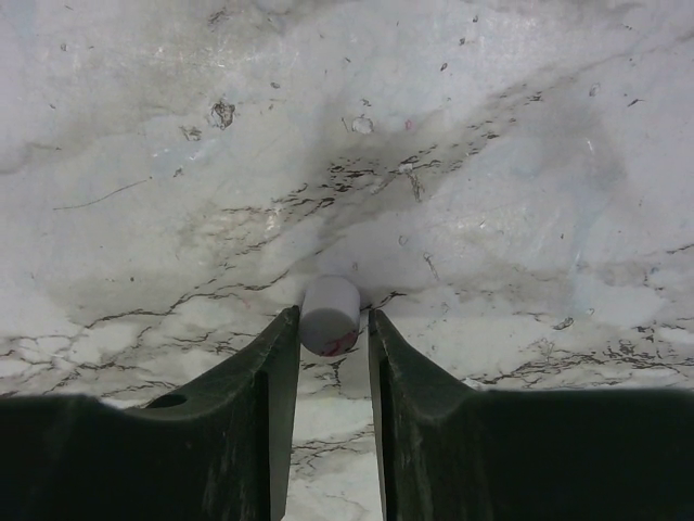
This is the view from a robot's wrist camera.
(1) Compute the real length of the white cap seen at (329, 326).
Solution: Based on the photo, the length of the white cap seen at (329, 326) is estimated at 27 millimetres.
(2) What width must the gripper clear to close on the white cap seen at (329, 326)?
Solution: The width of the white cap seen at (329, 326) is 18 millimetres.
